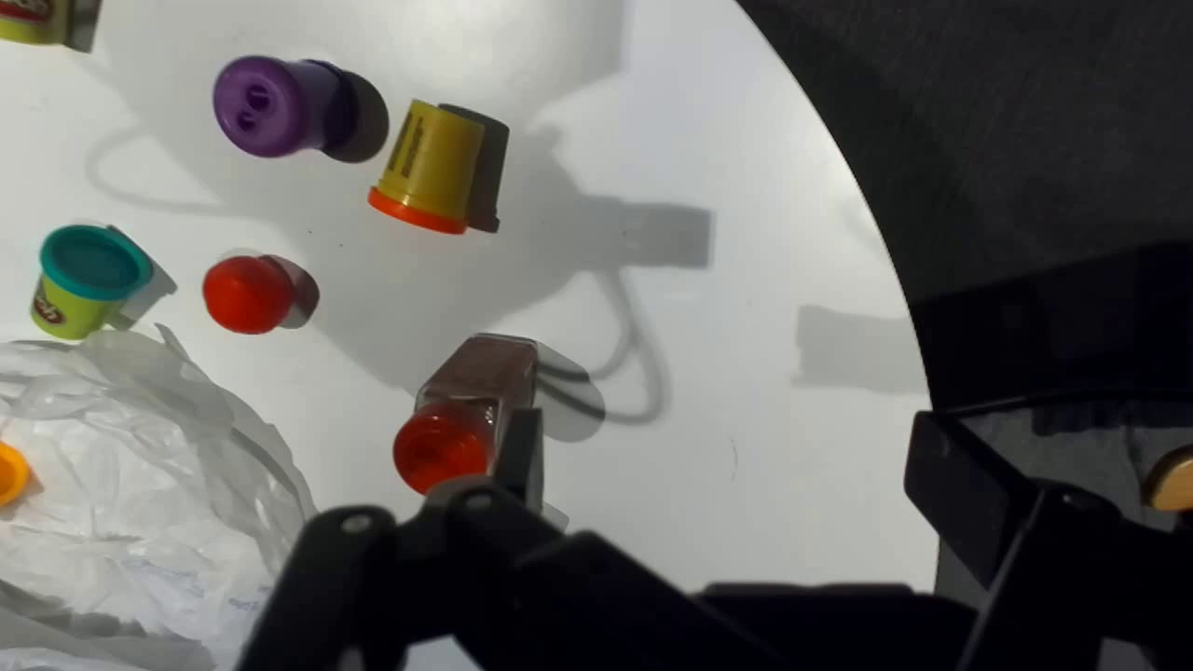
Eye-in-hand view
the purple container depth value - 12 in
the purple container maximum length - 3 in
spatial distance the purple container @ x=283, y=101 to the red ball @ x=246, y=282 - 4 in
